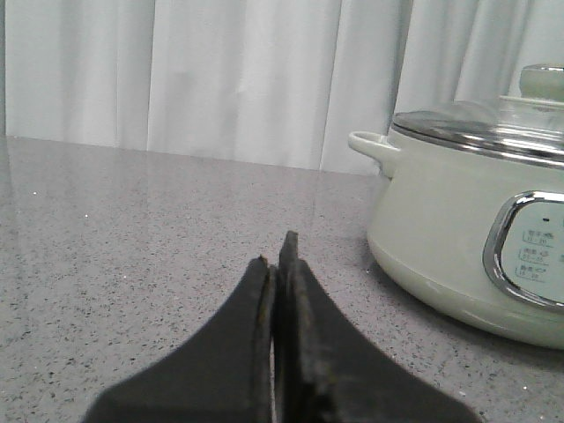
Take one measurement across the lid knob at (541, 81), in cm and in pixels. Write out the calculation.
Actual span: about 2.6 cm
Opposite edges: (541, 64), (541, 98)
Span in the image = 98 - 64 = 34 px
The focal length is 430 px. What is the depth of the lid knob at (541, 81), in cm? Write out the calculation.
Distance = focal length * actual span / span in the image = 430 * 2.6 / 34 = 32.9 cm
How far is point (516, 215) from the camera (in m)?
0.27
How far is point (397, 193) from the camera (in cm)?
34.8
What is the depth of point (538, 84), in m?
0.35
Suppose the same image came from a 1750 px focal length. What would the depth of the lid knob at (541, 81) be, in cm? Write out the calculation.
Distance = focal length * actual span / span in the image = 1750 * 2.6 / 34 = 133.8 cm
